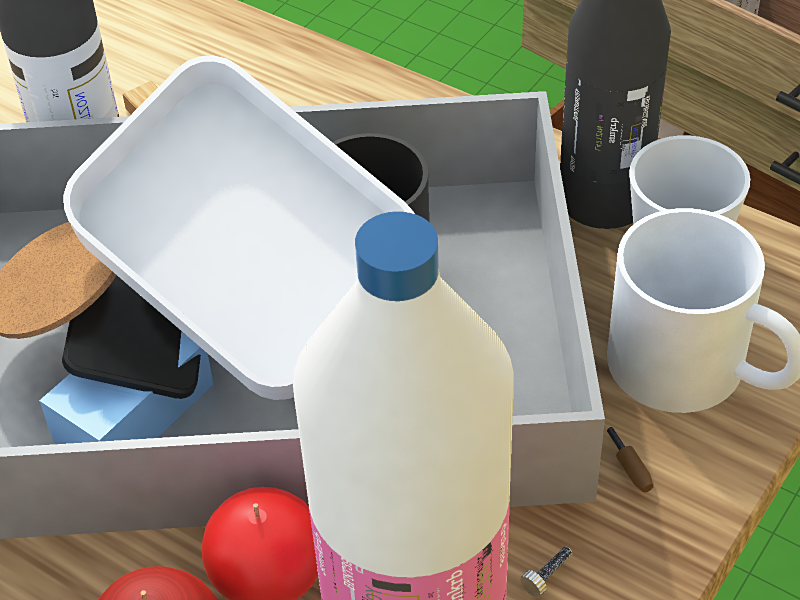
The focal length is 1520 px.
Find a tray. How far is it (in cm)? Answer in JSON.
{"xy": [228, 217], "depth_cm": 85.8}
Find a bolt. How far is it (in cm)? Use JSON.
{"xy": [539, 578], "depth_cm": 79.4}
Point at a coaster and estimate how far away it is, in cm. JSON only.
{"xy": [49, 284], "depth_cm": 87.4}
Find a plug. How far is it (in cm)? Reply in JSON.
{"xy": [632, 463], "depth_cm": 84.4}
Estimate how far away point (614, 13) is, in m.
0.866
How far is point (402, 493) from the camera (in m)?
0.588
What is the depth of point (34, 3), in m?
0.910
